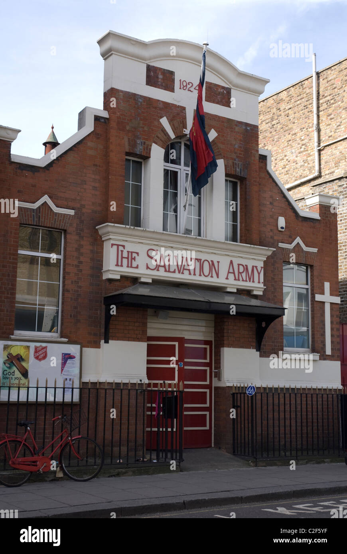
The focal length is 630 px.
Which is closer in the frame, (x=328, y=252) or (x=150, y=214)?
(x=150, y=214)

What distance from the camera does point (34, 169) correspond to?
12.2 metres

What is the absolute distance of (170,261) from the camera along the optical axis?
511 inches

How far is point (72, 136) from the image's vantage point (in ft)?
41.5

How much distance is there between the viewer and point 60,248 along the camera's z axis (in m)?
12.4

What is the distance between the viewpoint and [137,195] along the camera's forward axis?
13406 mm

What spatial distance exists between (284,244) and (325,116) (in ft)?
29.3

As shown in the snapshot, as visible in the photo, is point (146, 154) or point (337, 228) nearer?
point (146, 154)

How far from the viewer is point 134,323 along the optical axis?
12.7 m

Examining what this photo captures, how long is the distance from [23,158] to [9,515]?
22.6ft

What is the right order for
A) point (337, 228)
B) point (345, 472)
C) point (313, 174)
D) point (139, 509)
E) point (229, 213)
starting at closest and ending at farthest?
point (139, 509) → point (345, 472) → point (229, 213) → point (337, 228) → point (313, 174)

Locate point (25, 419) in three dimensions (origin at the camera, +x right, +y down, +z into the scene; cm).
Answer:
(-256, 248, 1095)

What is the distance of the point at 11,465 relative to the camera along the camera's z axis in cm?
969

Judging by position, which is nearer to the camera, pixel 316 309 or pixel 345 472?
pixel 345 472

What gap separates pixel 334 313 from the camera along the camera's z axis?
1593cm

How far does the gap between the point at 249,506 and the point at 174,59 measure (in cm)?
957

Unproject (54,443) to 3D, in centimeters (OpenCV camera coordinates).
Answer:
(-212, 296, 1123)

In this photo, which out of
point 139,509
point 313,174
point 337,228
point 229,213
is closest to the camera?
point 139,509

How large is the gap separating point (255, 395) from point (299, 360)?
2.16m

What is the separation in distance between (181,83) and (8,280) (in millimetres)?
5928

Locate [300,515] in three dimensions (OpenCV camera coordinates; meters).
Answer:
(1.64, 3.10, 8.20)

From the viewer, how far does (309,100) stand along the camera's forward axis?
905 inches

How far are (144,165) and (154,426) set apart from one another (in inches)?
217
